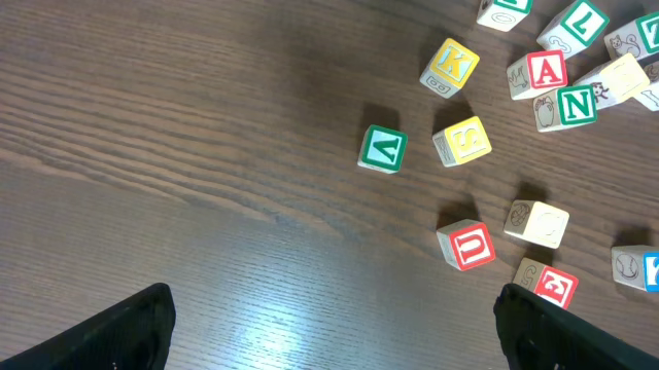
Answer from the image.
Q: To center the yellow block at pixel 454,63 on the gripper's axis, what sideways and vertical motion is required? Report lengths in centimetres. No need to be exact.
A: Right by 10 centimetres, up by 4 centimetres.
Q: Is the gripper going to be short of the yellow block at pixel 454,63 even after moving 30 centimetres in the direction it points?
A: No.
